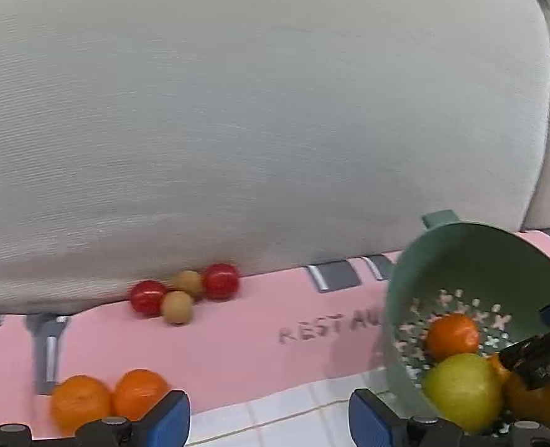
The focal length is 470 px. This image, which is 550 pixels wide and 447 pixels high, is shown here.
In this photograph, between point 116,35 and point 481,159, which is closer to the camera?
point 116,35

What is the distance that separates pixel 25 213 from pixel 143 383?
6.22 inches

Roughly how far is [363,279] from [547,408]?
0.633 feet

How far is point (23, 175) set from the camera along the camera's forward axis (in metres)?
0.306

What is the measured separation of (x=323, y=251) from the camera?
41.6 cm

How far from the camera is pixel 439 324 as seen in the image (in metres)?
0.345

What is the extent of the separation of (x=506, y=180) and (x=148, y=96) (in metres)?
0.360

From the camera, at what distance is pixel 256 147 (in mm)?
356

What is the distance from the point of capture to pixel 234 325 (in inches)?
14.12

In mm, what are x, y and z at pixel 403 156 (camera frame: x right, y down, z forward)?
(113, -61, 400)

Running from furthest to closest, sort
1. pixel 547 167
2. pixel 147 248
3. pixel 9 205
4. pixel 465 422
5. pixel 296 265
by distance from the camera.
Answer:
pixel 547 167, pixel 296 265, pixel 147 248, pixel 9 205, pixel 465 422

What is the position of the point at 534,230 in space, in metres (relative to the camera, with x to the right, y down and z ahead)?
(0.304, 0.000, 0.489)

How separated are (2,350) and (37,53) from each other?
0.221 meters

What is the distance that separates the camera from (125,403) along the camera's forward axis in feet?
0.870

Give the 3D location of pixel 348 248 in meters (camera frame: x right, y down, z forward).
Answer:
(0.067, 0.022, 0.422)

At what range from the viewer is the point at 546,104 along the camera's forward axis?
0.432 m

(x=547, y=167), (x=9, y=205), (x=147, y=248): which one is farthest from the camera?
(x=547, y=167)

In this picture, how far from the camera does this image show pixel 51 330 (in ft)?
1.079

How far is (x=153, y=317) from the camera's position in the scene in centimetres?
36.1

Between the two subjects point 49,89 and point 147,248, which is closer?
point 49,89

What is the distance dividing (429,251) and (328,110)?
138 millimetres

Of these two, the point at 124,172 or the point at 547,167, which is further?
the point at 547,167

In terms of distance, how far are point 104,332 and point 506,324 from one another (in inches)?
13.66
